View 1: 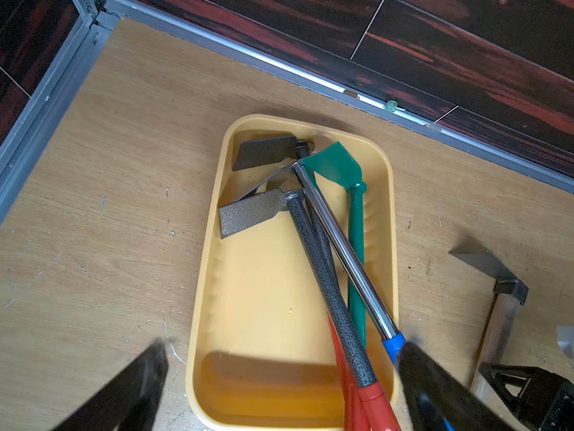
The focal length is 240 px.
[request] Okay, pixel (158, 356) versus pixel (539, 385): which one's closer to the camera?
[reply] pixel (158, 356)
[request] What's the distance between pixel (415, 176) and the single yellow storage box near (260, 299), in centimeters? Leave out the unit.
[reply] 35.6
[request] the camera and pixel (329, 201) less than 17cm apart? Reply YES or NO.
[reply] NO
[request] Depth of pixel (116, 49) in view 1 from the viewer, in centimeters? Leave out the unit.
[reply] 38.5
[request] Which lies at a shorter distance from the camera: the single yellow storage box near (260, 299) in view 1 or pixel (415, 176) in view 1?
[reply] single yellow storage box near (260, 299) in view 1
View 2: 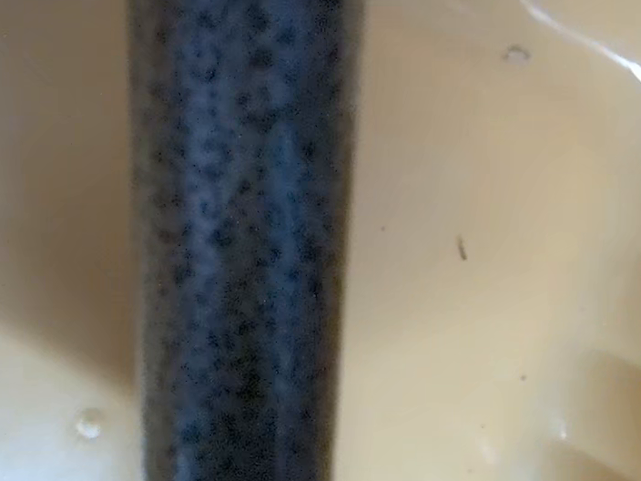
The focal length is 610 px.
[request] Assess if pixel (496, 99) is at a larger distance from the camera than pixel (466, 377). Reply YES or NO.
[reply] NO
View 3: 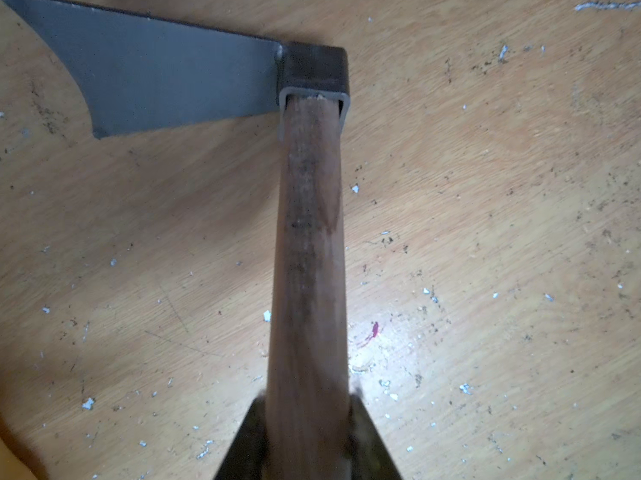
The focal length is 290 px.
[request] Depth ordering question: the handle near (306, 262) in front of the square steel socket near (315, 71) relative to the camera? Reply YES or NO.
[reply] YES
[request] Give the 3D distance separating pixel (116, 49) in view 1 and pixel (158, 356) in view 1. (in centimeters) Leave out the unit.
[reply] 48.4
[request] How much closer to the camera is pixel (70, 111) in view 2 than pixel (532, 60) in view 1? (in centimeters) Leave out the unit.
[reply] 28.1
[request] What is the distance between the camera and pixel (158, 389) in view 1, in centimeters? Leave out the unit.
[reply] 8.7
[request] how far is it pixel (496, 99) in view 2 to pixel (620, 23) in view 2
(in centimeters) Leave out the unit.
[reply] 2.1
